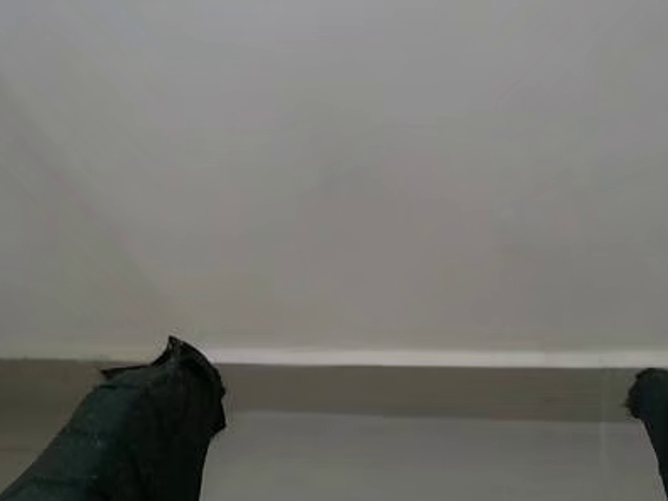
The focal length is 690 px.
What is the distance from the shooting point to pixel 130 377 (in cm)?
8.8

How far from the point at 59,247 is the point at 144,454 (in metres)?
0.817

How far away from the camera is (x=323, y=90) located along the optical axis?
0.623m

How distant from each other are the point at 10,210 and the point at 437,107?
1.714ft

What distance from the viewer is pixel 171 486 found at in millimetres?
83

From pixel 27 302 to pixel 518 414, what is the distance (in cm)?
62.0

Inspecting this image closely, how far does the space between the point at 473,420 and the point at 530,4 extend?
19.52 inches

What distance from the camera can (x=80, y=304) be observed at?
0.864 m

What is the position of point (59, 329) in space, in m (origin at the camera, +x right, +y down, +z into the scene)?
(-0.346, 0.102, 0.891)

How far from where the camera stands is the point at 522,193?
0.630 metres

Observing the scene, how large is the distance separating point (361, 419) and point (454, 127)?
411 millimetres

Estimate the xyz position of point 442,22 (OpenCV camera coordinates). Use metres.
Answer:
(0.089, -0.183, 0.562)

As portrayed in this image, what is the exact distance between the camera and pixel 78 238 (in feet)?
2.704

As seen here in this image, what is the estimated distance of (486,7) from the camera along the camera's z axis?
54.7 centimetres

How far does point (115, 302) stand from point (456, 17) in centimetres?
53.0

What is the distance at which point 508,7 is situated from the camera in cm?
54.2

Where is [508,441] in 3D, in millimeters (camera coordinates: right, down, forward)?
(211, 231, 804)

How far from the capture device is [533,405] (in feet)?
2.548
